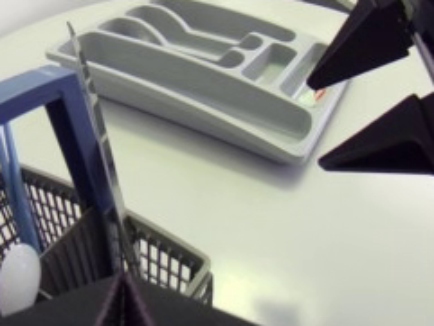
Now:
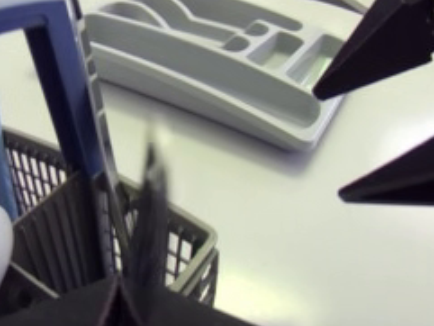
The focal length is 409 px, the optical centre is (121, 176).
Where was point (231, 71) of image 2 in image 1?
[226, 87]
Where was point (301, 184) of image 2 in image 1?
[295, 196]
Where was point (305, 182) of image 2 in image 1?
[298, 194]
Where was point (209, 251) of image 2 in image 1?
[205, 274]
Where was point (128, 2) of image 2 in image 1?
[126, 18]
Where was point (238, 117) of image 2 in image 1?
[234, 134]
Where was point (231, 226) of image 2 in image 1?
[230, 237]
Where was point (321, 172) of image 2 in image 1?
[312, 181]
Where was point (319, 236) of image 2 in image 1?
[310, 245]
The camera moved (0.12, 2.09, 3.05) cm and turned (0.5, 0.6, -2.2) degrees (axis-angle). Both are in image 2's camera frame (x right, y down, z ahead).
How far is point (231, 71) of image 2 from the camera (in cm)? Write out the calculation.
In image 1: (226, 87)
Lens distortion: too large to triangulate
Depth by eye: about 44.6 cm
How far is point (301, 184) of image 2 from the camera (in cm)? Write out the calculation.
In image 1: (295, 196)
Lens distortion: too large to triangulate
Depth by eye: about 34.7 cm
